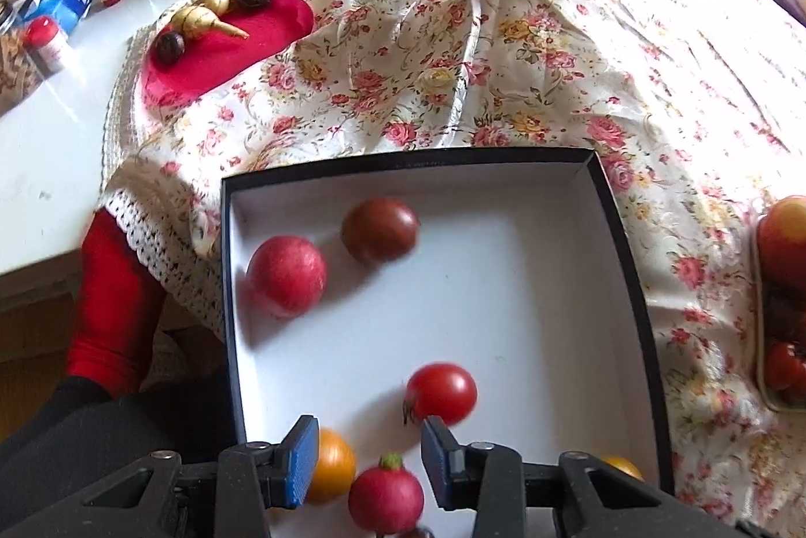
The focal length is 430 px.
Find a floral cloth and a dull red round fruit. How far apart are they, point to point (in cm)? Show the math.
Floral cloth: pixel (698, 92), depth ≈ 25.9 cm
Dull red round fruit: pixel (287, 273), depth ≈ 19.6 cm
Gap in the image plane ≈ 37.4 cm
Depth gap = 25.9 - 19.6 = 6.3 cm
Total distance = √(gap in the image plane² + depth gap²) = √(37.4² + 6.3²) = 37.9 cm
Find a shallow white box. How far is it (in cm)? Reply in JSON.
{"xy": [518, 284], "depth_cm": 23.3}
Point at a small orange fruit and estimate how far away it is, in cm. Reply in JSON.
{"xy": [335, 469], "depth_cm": 18.3}
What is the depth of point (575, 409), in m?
0.219
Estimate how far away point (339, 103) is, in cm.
34.2
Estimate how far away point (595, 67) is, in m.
0.248
